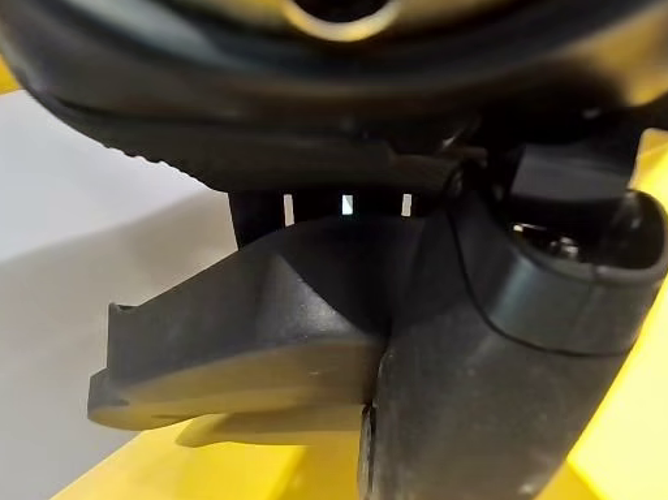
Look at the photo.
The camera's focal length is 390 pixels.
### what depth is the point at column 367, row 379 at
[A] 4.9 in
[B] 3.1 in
B

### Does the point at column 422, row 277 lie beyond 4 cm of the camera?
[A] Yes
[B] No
A

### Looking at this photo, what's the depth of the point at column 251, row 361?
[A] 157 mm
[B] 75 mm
B

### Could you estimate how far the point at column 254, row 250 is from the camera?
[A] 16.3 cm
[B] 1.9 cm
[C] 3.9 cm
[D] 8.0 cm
D

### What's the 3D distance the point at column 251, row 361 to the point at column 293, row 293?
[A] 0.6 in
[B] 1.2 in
A

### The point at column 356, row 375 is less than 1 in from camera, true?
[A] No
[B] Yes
A

